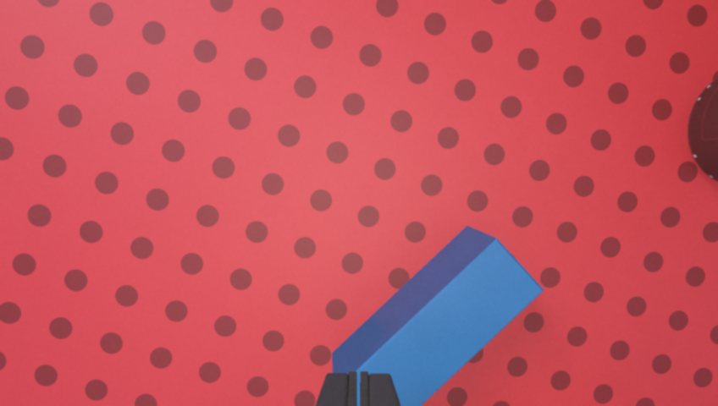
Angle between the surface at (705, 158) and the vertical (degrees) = 0
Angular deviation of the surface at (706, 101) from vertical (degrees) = 0
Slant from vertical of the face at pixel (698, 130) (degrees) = 0
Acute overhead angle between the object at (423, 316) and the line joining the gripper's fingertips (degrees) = 44
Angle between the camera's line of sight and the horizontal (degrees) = 84
